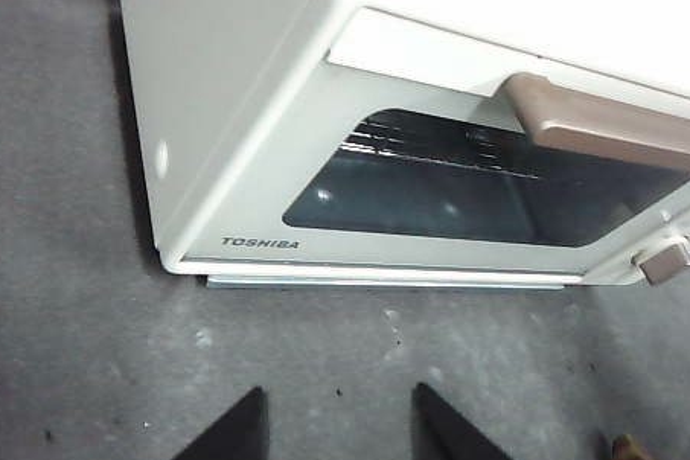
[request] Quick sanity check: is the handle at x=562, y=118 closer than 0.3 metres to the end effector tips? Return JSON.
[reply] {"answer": true}
